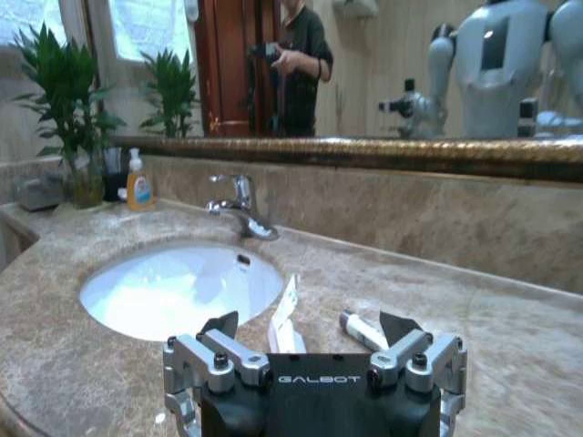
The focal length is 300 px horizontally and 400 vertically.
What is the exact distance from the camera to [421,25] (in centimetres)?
254.3

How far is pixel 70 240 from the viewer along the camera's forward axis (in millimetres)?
788

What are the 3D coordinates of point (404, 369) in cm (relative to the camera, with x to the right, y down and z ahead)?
(4.9, 4.8, 13.1)

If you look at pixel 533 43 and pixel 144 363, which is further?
pixel 533 43

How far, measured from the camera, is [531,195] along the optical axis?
46.9cm

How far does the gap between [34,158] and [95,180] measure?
0.37 m

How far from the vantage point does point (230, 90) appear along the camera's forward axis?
241.1cm

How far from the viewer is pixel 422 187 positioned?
56.7 centimetres

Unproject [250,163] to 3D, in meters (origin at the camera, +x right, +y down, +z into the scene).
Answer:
(-0.123, -0.128, 0.828)

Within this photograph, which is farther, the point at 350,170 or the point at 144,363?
the point at 350,170

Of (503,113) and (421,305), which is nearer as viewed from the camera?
(421,305)

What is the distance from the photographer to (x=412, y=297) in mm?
478

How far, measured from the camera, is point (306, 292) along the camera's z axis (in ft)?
1.67

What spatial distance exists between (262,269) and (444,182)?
382 millimetres

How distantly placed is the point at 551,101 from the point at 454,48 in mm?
382

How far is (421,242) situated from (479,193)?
4.78 inches

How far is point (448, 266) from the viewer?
557 mm
